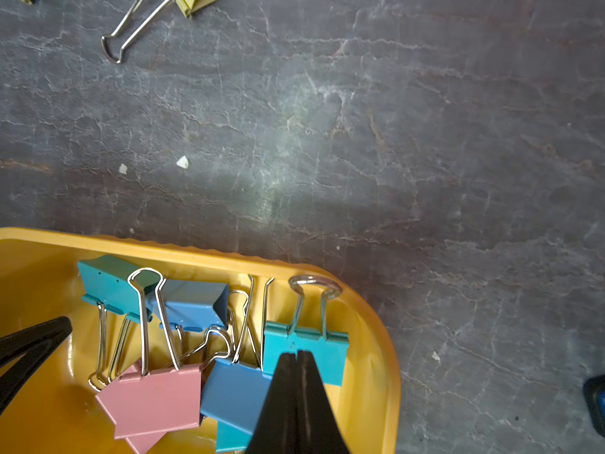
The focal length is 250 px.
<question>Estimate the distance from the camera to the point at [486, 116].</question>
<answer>Roughly 167 millimeters</answer>
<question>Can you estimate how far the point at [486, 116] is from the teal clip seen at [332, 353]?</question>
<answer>Roughly 171 millimeters</answer>
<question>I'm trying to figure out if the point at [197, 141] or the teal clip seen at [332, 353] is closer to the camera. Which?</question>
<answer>The teal clip seen at [332, 353]</answer>
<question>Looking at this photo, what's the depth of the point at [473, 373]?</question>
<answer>Roughly 178 millimeters</answer>
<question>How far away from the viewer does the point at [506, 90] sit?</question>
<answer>Roughly 165 millimeters</answer>
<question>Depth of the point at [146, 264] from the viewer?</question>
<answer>Roughly 182 millimeters</answer>
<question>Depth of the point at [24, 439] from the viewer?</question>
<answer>Roughly 171 millimeters</answer>
